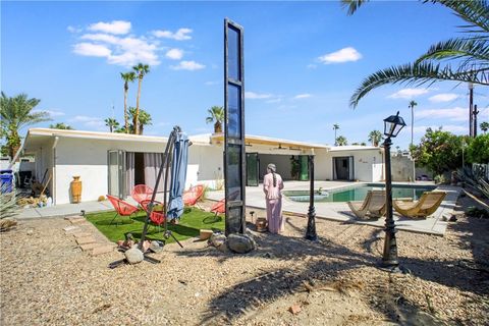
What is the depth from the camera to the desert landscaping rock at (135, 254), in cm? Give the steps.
Opposite edges: (124, 255), (144, 255)
True size across the view ≈ 34.7 cm
Size in the image = 144 − 124 = 20 px
Focal length ≈ 290 px
Depth = focal length × true size ÷ size in the image = 290 × 34.7 ÷ 20 = 503.1 cm
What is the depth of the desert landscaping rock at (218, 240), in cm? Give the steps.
Opposite edges: (208, 240), (226, 240)
True size across the view ≈ 35.5 cm
Size in the image = 226 − 208 = 18 px
Depth = focal length × true size ÷ size in the image = 290 × 35.5 ÷ 18 = 571.9 cm
